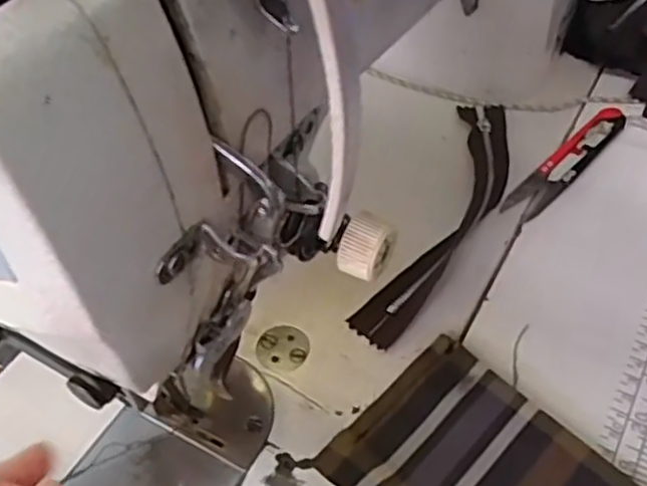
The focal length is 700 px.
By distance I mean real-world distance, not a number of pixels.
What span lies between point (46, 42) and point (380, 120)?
1.106 ft

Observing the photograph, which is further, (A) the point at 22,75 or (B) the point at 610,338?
(B) the point at 610,338

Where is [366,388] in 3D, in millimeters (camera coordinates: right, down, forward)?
(20, 67, 320)

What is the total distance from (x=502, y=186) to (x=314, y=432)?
18.2cm

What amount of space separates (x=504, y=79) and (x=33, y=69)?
1.155 ft

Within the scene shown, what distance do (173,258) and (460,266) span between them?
21.4 cm

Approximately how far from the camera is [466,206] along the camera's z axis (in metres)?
0.371

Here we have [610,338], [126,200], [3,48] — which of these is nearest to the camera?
[3,48]

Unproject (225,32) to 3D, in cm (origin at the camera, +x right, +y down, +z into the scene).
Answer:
(-2.2, -4.8, 16.0)

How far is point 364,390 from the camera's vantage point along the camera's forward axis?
0.320 metres

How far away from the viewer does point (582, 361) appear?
0.323 m

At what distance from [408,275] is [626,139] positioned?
16.9 centimetres

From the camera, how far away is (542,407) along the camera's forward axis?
0.307 metres

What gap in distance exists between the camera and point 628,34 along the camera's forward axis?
1.474 feet

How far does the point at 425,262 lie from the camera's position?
360 millimetres

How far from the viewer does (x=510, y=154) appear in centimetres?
41.8

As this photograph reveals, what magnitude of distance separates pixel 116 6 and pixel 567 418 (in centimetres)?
25.7

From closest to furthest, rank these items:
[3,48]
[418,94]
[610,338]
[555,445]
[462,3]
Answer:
[3,48] < [555,445] < [610,338] < [462,3] < [418,94]

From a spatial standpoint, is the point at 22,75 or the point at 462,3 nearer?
the point at 22,75

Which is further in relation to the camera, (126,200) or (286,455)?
(286,455)

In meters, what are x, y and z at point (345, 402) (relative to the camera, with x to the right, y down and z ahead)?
(0.010, 0.072, 0.317)

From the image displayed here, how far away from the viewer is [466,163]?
389 mm

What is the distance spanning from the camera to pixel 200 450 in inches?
11.97
